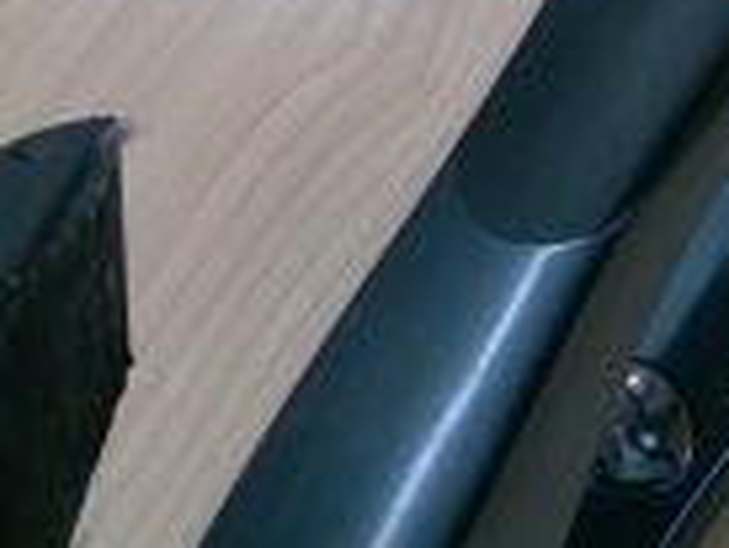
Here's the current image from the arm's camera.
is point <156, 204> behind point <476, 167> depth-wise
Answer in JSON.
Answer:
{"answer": true}
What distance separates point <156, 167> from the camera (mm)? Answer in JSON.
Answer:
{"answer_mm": 316}
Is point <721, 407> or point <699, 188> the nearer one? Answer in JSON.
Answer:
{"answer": "point <699, 188>"}
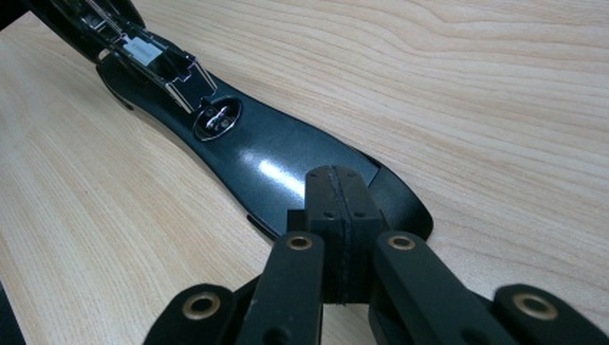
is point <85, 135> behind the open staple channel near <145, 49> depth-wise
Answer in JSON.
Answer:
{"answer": true}
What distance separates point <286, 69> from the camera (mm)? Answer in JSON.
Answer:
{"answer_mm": 187}
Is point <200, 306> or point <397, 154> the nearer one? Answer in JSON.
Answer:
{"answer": "point <200, 306>"}
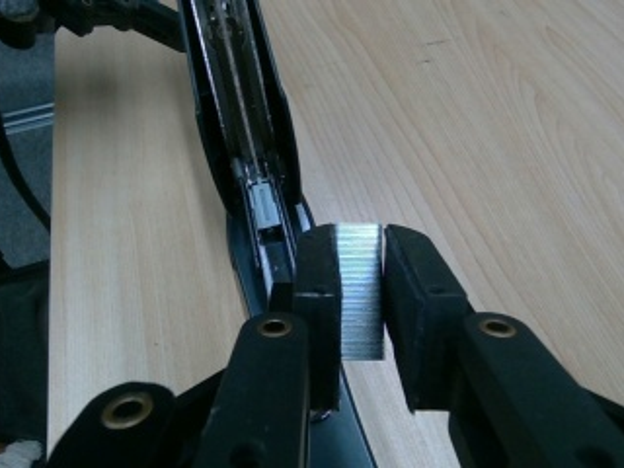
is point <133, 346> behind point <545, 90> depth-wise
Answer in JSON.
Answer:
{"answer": false}
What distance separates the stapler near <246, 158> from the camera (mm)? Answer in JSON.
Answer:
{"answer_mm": 240}
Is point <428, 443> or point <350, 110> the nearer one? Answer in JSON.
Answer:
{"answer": "point <428, 443>"}
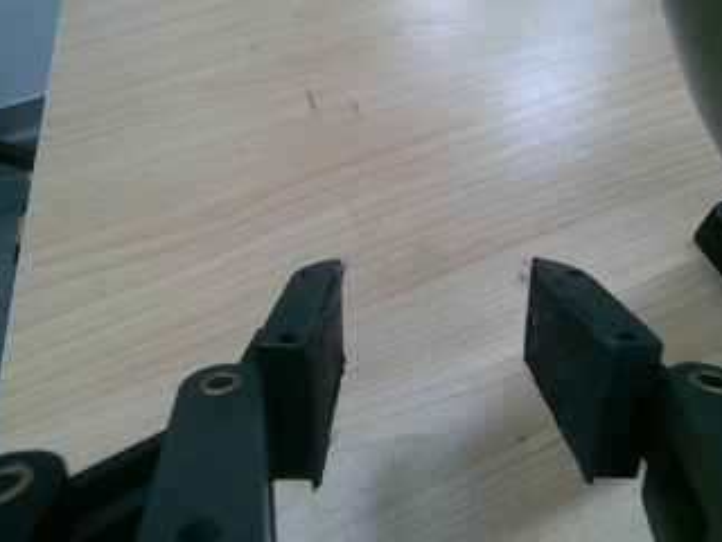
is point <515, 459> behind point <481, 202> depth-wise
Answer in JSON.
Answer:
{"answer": false}
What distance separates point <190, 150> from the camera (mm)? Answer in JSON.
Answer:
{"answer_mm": 256}
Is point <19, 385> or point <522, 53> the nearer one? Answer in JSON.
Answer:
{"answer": "point <19, 385>"}
